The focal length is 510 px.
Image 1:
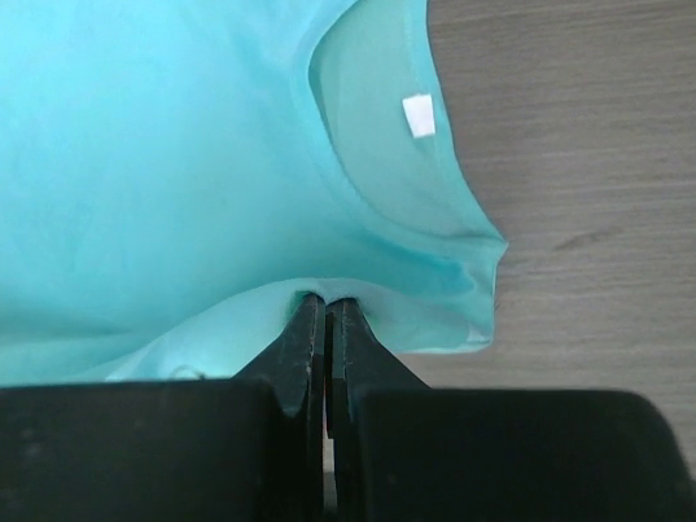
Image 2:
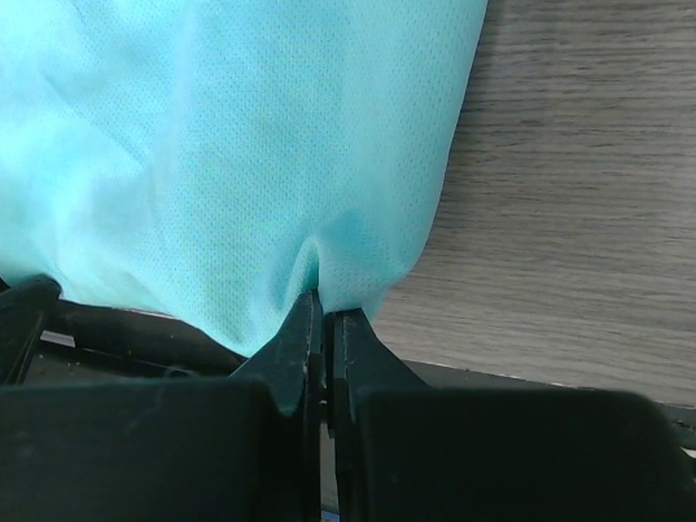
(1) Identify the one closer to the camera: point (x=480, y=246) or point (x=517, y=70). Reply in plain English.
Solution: Point (x=517, y=70), I think.
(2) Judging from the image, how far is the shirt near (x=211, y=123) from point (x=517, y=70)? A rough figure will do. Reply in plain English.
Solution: About 4 inches apart.
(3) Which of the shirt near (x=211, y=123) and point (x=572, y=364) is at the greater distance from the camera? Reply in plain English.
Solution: Point (x=572, y=364) is further away.
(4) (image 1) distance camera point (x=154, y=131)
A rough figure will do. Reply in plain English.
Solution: 13 inches or so.
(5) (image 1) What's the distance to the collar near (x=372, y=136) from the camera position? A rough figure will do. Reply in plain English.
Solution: I'd estimate 12 inches.
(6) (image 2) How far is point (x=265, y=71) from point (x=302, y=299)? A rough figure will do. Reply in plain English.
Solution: roughly 3 inches
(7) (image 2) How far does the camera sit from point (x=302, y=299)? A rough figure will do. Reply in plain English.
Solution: Close to 6 inches.
